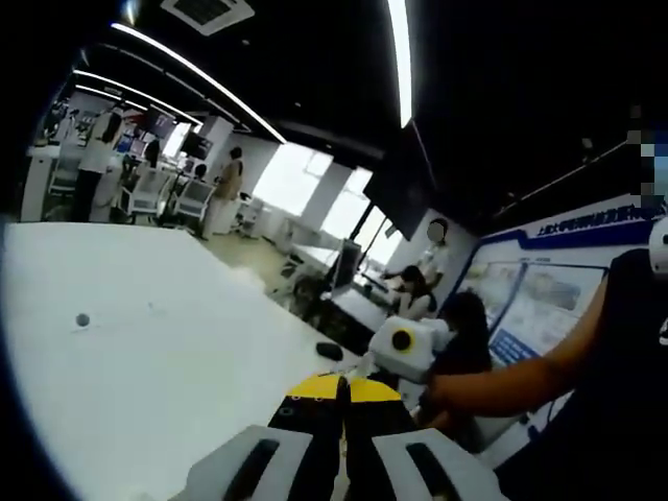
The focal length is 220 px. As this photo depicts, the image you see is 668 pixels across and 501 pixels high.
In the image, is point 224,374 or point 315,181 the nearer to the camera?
point 224,374

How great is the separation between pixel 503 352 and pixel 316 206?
14.570ft

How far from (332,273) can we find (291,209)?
4294 millimetres

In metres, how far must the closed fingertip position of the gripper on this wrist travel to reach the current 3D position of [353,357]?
0.676

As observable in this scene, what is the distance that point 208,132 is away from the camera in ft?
13.430

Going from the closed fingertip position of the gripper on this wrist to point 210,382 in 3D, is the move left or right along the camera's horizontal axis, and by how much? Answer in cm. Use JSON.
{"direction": "left", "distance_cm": 26.6}

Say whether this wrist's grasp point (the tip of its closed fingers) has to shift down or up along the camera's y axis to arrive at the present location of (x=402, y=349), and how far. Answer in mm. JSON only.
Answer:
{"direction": "down", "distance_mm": 32}

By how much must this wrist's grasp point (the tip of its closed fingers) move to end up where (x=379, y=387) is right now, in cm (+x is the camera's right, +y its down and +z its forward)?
(1.8, 0.3, -3.2)

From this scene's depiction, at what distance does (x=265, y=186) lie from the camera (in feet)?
16.254

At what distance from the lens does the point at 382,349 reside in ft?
0.769

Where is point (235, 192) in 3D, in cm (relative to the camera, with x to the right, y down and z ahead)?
(-173.4, -126.7, 301.5)

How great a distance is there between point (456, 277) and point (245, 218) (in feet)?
14.614

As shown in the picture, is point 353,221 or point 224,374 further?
point 353,221

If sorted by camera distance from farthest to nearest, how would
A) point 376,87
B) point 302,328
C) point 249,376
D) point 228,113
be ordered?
point 228,113 > point 376,87 > point 302,328 > point 249,376

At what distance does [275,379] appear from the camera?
0.462m

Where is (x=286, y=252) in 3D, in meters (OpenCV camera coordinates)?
(-1.258, -0.445, 4.611)

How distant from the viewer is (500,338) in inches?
66.13

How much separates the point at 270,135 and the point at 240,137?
47.16 inches

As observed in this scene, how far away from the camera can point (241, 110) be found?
3.756 m

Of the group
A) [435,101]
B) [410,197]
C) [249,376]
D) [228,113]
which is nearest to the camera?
[249,376]

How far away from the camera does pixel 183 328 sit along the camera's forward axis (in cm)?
41.9

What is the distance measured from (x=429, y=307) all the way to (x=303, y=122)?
4.240 m

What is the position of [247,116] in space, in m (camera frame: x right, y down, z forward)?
(-2.401, -3.858, 4.037)

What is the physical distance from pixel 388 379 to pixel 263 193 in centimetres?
557.1

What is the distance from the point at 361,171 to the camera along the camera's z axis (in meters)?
4.599

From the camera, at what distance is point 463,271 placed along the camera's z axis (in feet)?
12.837
